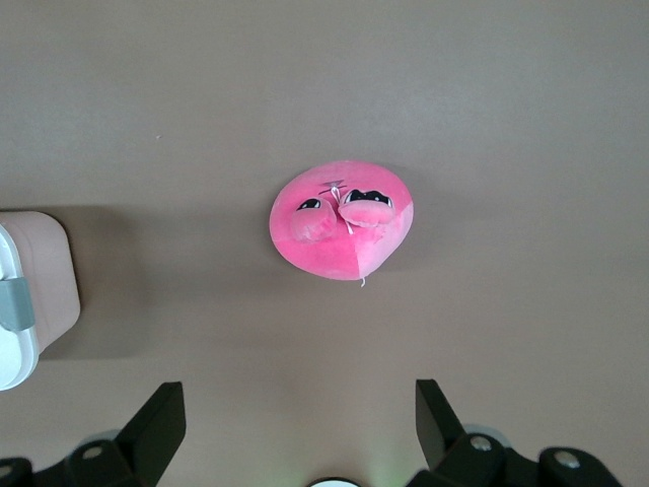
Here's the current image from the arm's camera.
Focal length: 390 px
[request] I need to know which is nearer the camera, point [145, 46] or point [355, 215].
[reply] point [355, 215]
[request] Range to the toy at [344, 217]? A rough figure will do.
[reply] 16in
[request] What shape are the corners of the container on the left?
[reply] Rounded
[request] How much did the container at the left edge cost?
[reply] I can't tell its price from a photo.
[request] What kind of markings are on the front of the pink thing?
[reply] A cartoon face with eyes
